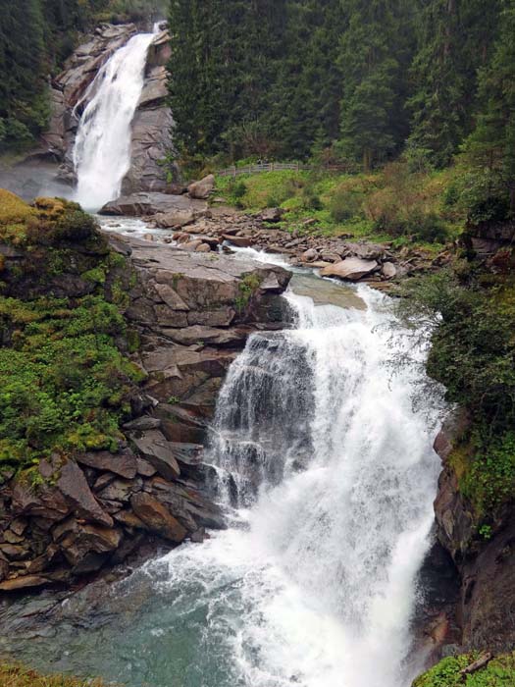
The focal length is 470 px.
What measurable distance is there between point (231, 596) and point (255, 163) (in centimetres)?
3437

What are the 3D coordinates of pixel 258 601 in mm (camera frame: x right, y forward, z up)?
(24, 11336, -6276)

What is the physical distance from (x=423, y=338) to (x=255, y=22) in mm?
39935

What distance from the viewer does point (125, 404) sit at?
549 inches

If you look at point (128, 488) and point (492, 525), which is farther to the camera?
point (128, 488)

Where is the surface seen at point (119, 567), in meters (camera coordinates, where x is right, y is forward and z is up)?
(-3.64, 12.23, -5.89)

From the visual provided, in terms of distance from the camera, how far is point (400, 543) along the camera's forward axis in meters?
11.5

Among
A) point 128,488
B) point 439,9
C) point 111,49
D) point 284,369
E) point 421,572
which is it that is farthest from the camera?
point 111,49

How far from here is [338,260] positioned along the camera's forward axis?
22.4 metres

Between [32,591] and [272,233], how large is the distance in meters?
20.9

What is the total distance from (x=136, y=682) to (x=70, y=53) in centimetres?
5308

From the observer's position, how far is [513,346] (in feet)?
28.3

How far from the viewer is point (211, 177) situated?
36.2m

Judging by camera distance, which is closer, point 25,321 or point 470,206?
point 470,206

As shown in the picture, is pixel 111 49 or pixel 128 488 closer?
pixel 128 488

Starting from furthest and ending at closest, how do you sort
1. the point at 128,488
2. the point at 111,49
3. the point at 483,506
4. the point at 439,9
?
the point at 111,49 → the point at 439,9 → the point at 128,488 → the point at 483,506

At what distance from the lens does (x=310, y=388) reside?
15.0 meters

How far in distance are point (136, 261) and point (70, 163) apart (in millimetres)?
26305

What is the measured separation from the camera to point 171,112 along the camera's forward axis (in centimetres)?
4019

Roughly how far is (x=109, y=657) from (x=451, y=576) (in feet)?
25.1

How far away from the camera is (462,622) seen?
29.9ft

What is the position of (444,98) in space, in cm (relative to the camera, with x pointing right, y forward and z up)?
(1208, 2998, 1578)

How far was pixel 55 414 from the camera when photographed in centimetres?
1288
